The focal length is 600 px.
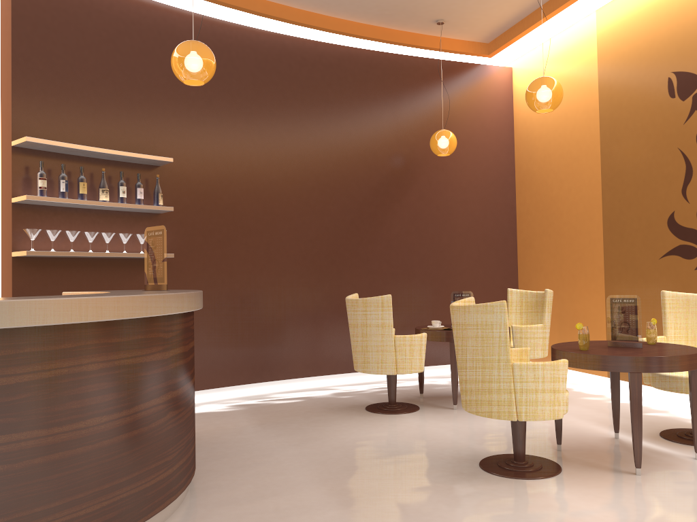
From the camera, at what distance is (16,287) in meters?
4.71

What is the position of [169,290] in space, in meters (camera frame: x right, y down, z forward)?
(-1.12, 0.19, 3.77)

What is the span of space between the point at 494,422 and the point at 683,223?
2.42m

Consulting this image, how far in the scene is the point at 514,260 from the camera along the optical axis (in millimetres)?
7575

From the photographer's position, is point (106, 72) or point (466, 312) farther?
point (106, 72)

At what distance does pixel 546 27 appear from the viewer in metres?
6.64

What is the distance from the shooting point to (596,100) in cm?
623

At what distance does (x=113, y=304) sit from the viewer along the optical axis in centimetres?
248

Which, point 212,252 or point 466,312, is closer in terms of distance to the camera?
point 466,312

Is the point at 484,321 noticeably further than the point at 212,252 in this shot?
No

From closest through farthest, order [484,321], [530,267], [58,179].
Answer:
[484,321] < [58,179] < [530,267]

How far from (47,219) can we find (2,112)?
35.9 inches

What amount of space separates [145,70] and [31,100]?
1.10 m

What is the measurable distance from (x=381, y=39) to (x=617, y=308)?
14.1 ft

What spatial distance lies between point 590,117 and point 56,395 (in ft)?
19.0

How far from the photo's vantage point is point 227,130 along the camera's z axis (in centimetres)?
610

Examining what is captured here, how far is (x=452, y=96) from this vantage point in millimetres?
7371

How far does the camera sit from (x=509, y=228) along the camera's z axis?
7572 millimetres

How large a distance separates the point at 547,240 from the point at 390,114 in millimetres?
2351

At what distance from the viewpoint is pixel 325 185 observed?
6674mm

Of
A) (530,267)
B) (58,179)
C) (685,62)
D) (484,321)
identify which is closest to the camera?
(484,321)

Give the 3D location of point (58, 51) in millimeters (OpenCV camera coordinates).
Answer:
(-2416, -1742, 5023)

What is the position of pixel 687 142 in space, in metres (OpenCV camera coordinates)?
(2.91, -1.02, 5.19)
